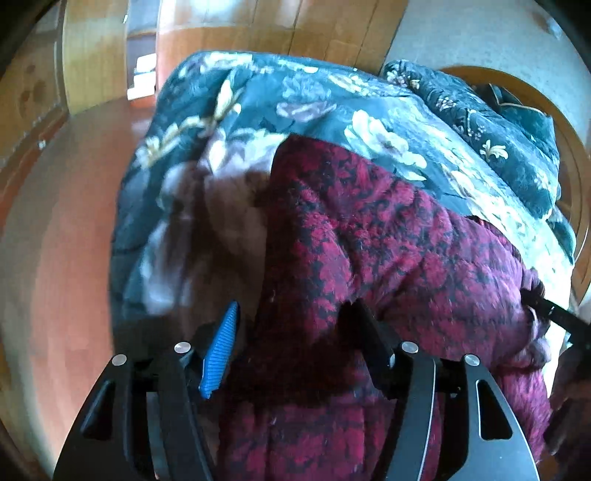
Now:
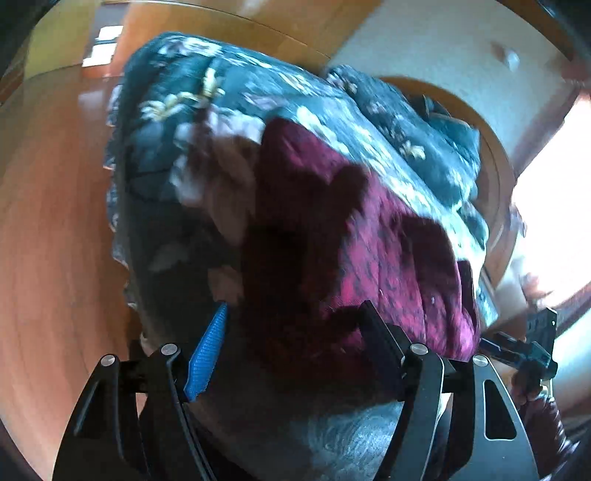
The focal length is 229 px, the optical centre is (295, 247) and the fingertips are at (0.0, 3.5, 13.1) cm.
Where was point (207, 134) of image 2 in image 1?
[198, 180]
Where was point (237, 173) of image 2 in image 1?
[240, 238]
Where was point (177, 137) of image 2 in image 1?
[162, 190]
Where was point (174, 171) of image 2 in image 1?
[146, 250]
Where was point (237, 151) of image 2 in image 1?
[247, 198]
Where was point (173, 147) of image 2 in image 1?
[154, 206]
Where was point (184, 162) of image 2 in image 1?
[160, 234]
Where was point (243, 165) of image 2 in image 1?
[253, 225]
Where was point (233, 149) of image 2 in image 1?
[241, 196]
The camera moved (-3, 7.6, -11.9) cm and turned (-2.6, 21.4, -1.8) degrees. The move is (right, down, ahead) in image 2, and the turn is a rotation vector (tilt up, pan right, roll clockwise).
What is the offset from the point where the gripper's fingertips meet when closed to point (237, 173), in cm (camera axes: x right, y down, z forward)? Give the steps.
Same point in image 1: (240, 238)
Lens distortion: small
With the camera's turn undone = (240, 238) rotated by (2.6, -21.4, 1.8) degrees = (135, 221)
Disparity in x = 135 - 237 = -102 px
Pixels from centre = 135 - 295 = -160 px
Depth = (focal length * move right - pixels from centre * move ahead) / disparity = (229 * (-3) - (-160) * (-11.9)) / (-102) = (-687 - 1904) / (-102) = -2591 / (-102) = 25.4 cm
Right of the camera ~ -6.9 cm
Down from the camera ~ -8.7 cm
From the fingertips = (right, down, depth) - fingertips = (-6.9, -8.7, 25.4) - (0.0, 3.5, 13.1) = (-6.9, -12.2, 12.3) cm
Between the fingers? no
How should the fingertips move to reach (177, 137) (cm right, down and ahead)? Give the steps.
Same point in image 1: (162, 190)
Lens distortion: large, but it has little effect on this depth
With the camera's turn undone = (162, 190) rotated by (2.6, -21.4, 1.8) degrees = (6, 146)
Disparity in x = 6 - 177 = -171 px
Pixels from centre = 6 - 295 = -289 px
Depth = (focal length * move right - pixels from centre * move ahead) / disparity = (229 * (-3) - (-289) * (-11.9)) / (-171) = (-687 - 3439.1) / (-171) = -4126.1 / (-171) = 24.1 cm
Right of the camera ~ -15.2 cm
Down from the camera ~ -14.1 cm
From the fingertips = (right, down, depth) - fingertips = (-15.2, -14.1, 24.1) - (0.0, 3.5, 13.1) = (-15.2, -17.6, 11.0) cm
Between the fingers? no
